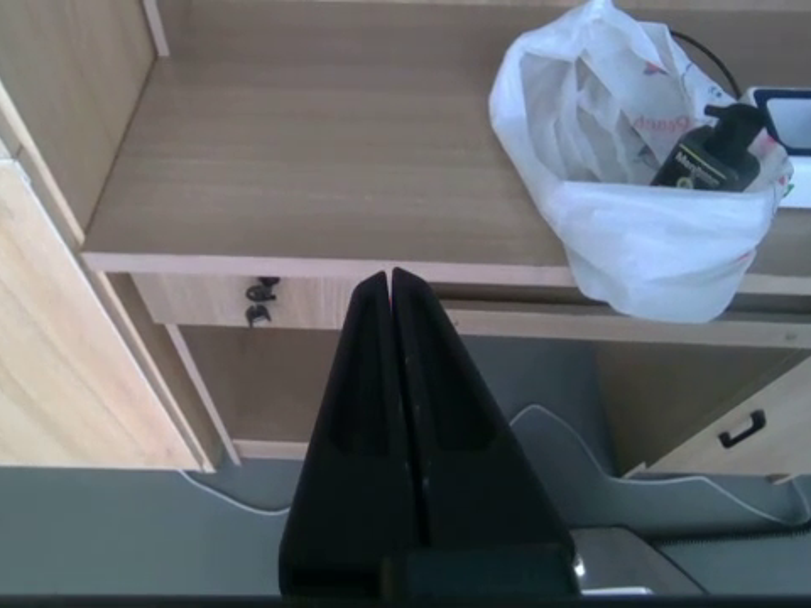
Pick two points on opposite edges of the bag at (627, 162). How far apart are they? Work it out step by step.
Real size: about 34.4 cm
Edges: (514, 45), (741, 281)
Apparent size = sqrt((741 - 514)^2 + (281 - 45)^2) = 327 px
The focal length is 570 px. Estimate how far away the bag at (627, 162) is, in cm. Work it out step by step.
Distance = focal length * real size / apparent size = 570 * 34.4 / 327 = 60.0 cm
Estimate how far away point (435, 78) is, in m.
0.719
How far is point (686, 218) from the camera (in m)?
0.466
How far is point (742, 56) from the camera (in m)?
0.754
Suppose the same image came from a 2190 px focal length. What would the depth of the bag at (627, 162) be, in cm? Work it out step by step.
Distance = focal length * real size / apparent size = 2190 * 34.4 / 327 = 230.4 cm
